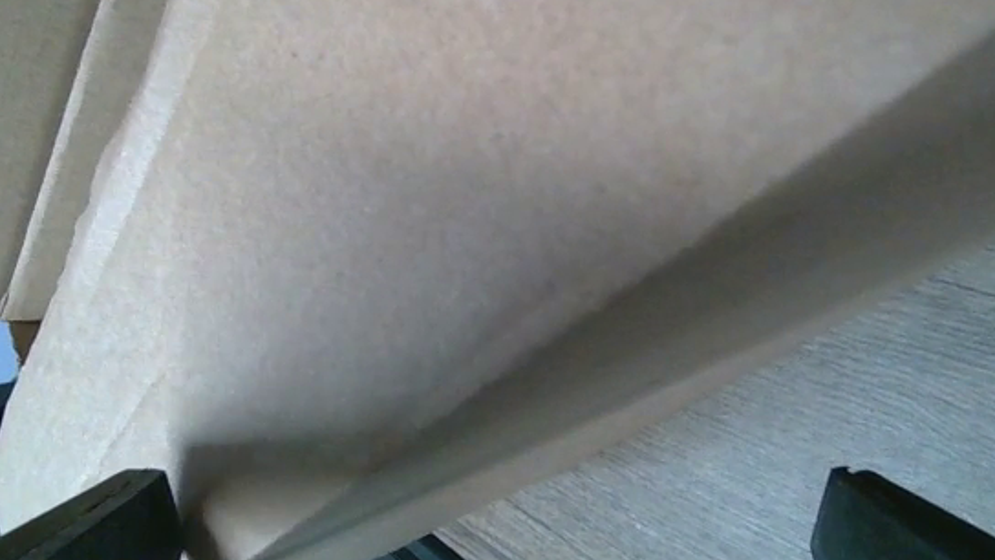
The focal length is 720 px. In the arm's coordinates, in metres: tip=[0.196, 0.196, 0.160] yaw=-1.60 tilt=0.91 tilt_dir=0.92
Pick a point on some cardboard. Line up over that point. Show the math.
Cardboard: at (509, 145)
Where the gripper would land: (883, 393)
Error right in the image ≈ 0.022 m (as if seen from straight overhead; perspective puts the point's pixel left of the landing spot)
Error up in the image ≈ 0.044 m
Image right, in the arm's axes = (cos(yaw), sin(yaw)) = (cos(-1.60), sin(-1.60)) = (-0.029, -1.000)
Image up, in the arm's axes = (-sin(yaw), cos(yaw)) = (1.000, -0.029)
Move = error right · image right + error up · image up = 0.022 · (-0.029, -1.000) + 0.044 · (1.000, -0.029) = (0.043, -0.023) m
New position = tip + move = (0.196, 0.196) + (0.043, -0.023) = (0.239, 0.173) m
Length of the move = √(0.043² + (-0.023)²) = 0.049 m
Lined up before moving (within 0.02 m)? 0.049 ≥ 0.02, so no
